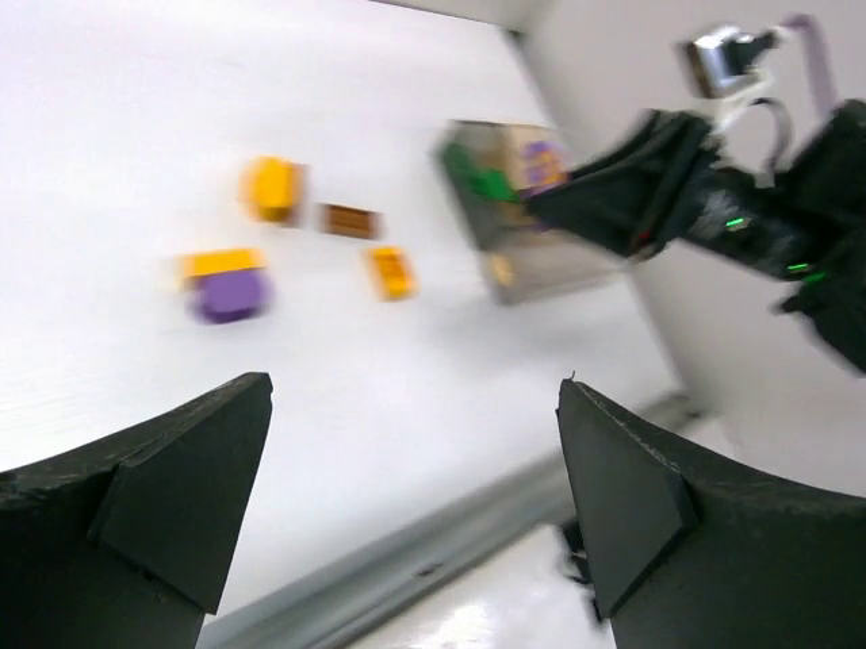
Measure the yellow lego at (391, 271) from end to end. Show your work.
Physical size ≈ 6.1 cm
Opposite edges: (381, 248), (403, 298)
Size in the image = √((403 - 381)² + (298 - 248)²) = 55 px
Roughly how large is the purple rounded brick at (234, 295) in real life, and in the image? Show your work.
Physical size ≈ 6.0 cm
Opposite edges: (198, 303), (266, 289)
Size in the image = √((266 - 198)² + (303 - 289)²) = 69 px
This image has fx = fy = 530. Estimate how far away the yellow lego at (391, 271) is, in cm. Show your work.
Distance from the camera = focal length × physical size / size in the image = 530 × 6.1 / 55 = 58.8 cm
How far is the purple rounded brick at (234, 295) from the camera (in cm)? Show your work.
Distance from the camera = focal length × physical size / size in the image = 530 × 6.0 / 69 = 46.1 cm
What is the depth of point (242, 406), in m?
0.129
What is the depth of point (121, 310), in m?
0.452
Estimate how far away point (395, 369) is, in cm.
56.8
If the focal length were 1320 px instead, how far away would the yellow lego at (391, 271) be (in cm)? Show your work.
Distance from the camera = focal length × physical size / size in the image = 1320 × 6.1 / 55 = 146.4 cm
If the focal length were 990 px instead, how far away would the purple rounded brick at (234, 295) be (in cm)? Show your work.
Distance from the camera = focal length × physical size / size in the image = 990 × 6.0 / 69 = 86.1 cm
